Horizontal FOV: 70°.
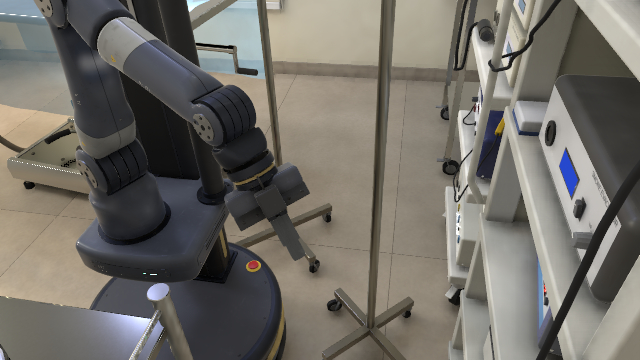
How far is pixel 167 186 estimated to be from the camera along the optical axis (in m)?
1.168

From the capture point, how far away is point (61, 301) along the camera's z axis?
1713 mm

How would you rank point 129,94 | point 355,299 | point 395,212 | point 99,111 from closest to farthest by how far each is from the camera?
point 99,111
point 129,94
point 355,299
point 395,212

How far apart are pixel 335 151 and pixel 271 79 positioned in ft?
3.349

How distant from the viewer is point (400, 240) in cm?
190.4

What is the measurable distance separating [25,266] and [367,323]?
1.409 m

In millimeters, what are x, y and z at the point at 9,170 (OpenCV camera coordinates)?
(-1488, -46, 2197)

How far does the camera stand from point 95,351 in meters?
0.686

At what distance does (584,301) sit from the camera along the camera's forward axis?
1.742 ft

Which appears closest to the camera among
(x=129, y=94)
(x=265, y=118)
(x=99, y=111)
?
(x=99, y=111)

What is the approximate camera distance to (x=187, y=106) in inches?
23.89

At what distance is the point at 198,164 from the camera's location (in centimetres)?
106.1

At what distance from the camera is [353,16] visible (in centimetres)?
289.4

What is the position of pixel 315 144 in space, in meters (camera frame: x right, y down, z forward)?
(-0.024, -0.193, 2.496)

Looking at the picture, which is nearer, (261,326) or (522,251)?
(522,251)

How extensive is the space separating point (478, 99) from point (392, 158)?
88.4 centimetres

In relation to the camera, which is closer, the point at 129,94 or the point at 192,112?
the point at 192,112

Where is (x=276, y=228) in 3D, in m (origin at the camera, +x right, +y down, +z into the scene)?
(-0.063, 0.070, 0.663)

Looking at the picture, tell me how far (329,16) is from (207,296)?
6.921 ft

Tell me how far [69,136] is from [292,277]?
4.739ft

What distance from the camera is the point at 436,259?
181.5 cm

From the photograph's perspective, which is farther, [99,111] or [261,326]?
[261,326]

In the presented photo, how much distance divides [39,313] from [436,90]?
2.631m
